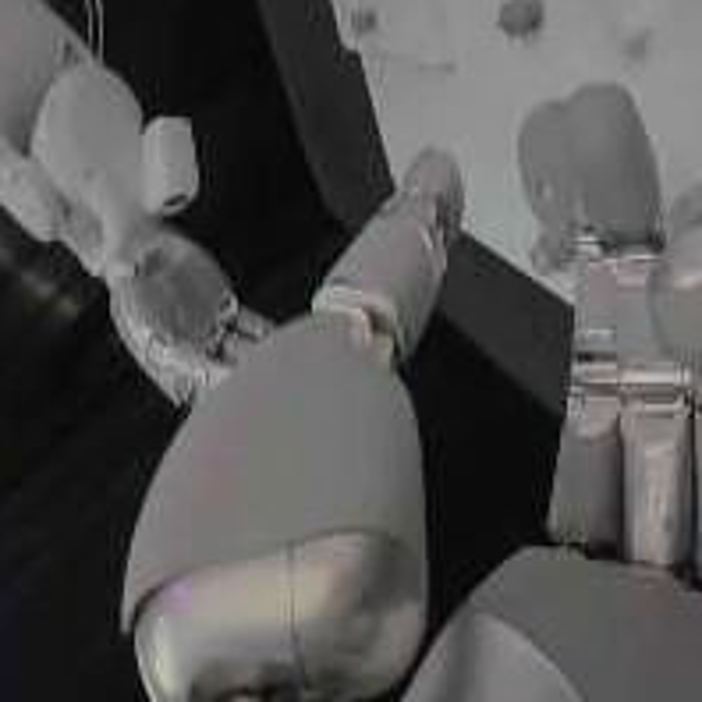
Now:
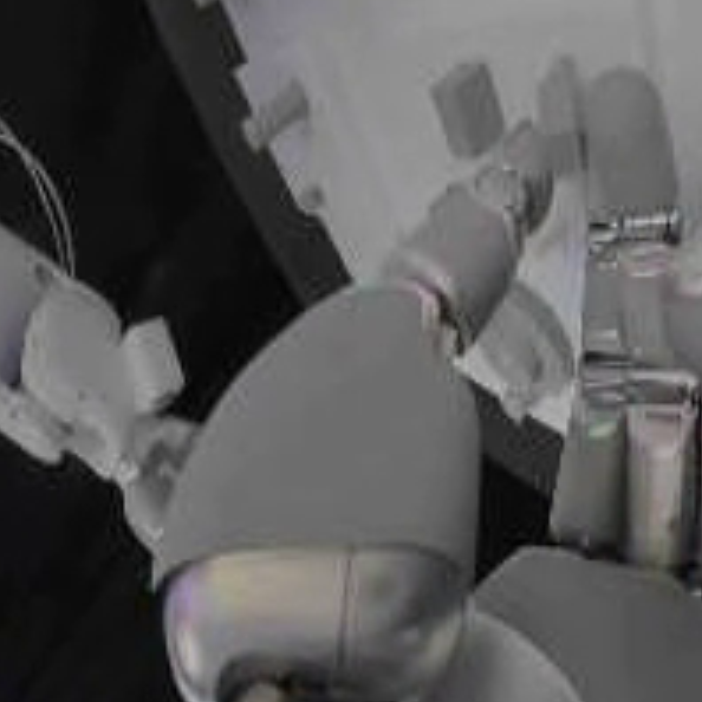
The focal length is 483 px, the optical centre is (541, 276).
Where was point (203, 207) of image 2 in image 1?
[235, 63]
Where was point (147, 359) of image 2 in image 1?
[165, 154]
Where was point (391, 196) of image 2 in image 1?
[453, 17]
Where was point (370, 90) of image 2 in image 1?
out of view
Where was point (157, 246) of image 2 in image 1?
[182, 90]
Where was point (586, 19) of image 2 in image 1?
out of view
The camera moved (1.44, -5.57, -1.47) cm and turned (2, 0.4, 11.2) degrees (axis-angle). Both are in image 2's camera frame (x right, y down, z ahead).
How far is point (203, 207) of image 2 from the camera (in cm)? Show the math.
Match in image 1: (235, 63)
Lens distortion: too large to triangulate
Depth ≈ 63.3 cm
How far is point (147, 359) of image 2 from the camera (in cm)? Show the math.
Match in image 1: (165, 154)
Lens distortion: too large to triangulate
Depth ≈ 25.7 cm
